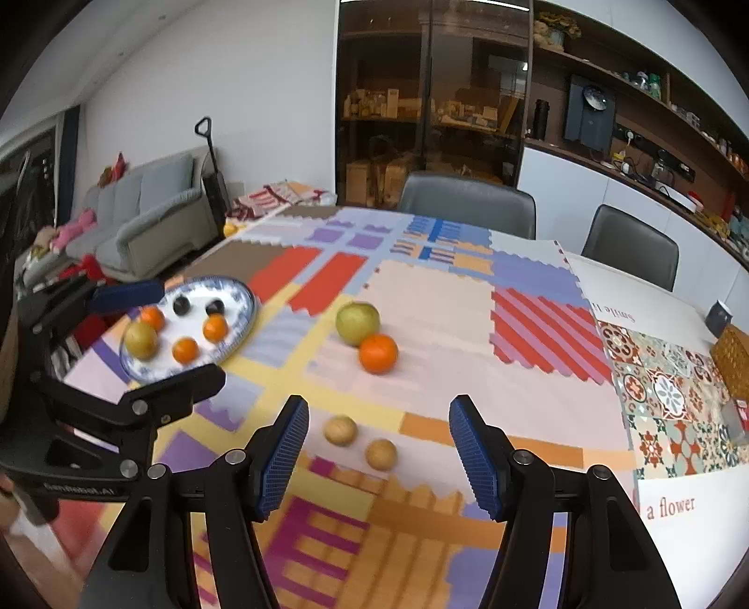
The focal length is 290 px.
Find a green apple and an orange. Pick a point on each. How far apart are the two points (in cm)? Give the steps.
Green apple: pixel (357, 320), depth ≈ 30.8 cm
Orange: pixel (378, 350), depth ≈ 28.7 cm
Difference across the image ≈ 3.7 cm
Depth difference = 30.8 − 28.7 = 2.1 cm
Total distance = √(difference across the image² + depth difference²) = √(3.7² + 2.1²) = 4.3 cm
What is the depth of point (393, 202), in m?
1.386
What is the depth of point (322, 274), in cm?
45.4
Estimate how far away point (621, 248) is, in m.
0.643
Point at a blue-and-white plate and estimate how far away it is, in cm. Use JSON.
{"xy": [240, 303], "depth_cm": 37.2}
